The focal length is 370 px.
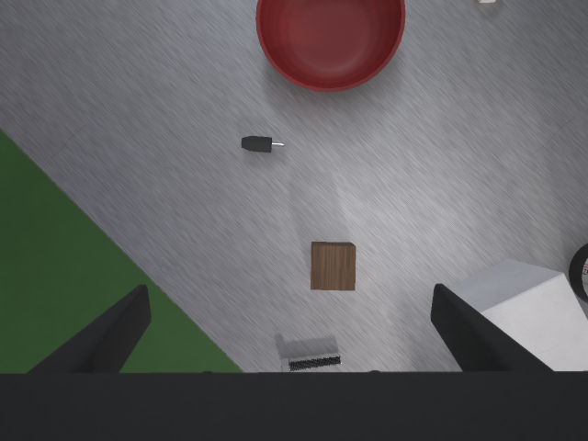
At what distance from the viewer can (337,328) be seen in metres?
0.31

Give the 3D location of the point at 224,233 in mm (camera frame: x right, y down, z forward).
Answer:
(-58, 11, 311)

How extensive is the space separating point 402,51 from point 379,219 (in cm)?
13.5

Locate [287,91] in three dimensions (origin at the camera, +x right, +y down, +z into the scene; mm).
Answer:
(-6, -105, 304)

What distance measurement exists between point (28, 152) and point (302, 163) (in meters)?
0.23

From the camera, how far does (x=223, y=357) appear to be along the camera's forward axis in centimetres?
99.8

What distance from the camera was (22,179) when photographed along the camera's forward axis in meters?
1.01

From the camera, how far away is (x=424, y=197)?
30.1 centimetres

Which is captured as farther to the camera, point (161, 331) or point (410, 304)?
point (161, 331)

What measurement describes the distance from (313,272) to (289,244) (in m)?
0.04

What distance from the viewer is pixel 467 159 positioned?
0.977ft

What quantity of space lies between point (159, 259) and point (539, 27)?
0.36m

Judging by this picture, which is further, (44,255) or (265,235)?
(44,255)

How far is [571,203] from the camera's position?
0.29m

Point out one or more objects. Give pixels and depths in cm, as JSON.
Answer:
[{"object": "bowl", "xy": [330, 39], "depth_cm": 29.7}, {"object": "box", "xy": [532, 310], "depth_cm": 23.2}, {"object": "block", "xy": [333, 265], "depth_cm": 27.4}, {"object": "bolt", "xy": [308, 363], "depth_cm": 30.2}, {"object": "plug", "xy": [261, 144], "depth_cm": 29.4}]

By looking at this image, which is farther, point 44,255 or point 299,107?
point 44,255

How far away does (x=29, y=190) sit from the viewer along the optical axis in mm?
1012

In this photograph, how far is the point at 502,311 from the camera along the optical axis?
23.3 cm
